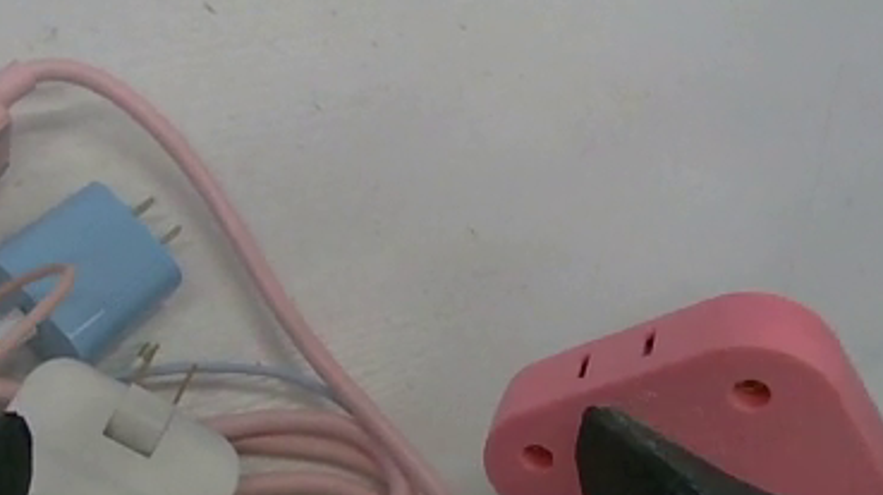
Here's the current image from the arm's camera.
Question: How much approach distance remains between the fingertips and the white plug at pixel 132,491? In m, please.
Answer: 0.041

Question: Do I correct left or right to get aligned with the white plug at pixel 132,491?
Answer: left

